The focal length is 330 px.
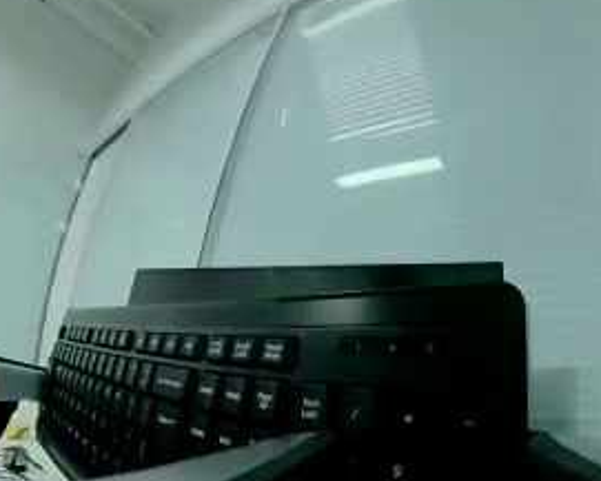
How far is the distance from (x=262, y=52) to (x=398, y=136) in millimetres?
894

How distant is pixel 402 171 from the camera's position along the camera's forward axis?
24.41 inches

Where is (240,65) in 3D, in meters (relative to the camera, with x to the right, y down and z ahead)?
(-0.275, -0.706, 1.382)

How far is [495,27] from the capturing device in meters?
0.608

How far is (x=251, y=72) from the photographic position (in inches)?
50.17

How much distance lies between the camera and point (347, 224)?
2.172 ft

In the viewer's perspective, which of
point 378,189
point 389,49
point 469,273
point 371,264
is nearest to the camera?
point 469,273

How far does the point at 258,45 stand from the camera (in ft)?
4.484

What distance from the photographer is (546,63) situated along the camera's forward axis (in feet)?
1.609

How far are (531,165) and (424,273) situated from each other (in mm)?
287

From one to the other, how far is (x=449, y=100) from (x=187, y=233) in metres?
0.835

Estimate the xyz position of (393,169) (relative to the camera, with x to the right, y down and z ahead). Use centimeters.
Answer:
(17.4, -14.2, 63.7)

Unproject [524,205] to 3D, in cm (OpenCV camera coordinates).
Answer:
(33.5, -6.3, 43.4)

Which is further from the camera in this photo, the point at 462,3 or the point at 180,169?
the point at 180,169

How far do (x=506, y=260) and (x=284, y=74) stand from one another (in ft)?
3.113

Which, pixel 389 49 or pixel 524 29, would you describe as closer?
pixel 524 29

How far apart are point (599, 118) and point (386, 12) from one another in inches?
28.85

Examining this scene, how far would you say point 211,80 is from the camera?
5.001 feet

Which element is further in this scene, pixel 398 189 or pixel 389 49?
pixel 389 49

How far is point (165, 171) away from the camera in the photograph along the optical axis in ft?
4.707

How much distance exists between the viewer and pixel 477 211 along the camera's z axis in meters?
0.486

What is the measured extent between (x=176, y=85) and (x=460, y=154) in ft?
5.934

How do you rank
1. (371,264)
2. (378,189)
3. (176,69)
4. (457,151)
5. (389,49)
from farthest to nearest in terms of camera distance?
(176,69) > (389,49) > (378,189) > (457,151) > (371,264)
